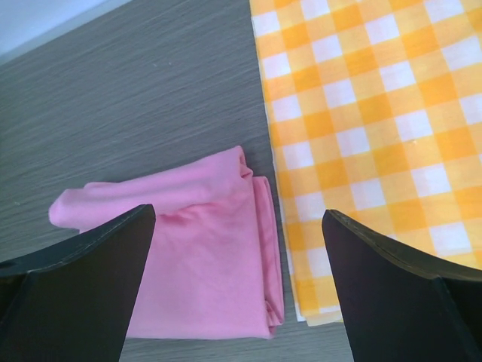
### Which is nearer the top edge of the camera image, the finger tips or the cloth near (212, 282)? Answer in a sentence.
The finger tips are nearer the top of the camera image than the cloth near (212, 282).

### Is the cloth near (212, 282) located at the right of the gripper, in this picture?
No.

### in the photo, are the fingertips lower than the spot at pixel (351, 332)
No.

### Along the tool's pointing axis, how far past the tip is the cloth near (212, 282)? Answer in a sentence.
Along the tool axis, the cloth near (212, 282) sits beyond the tool tip by 23 millimeters.

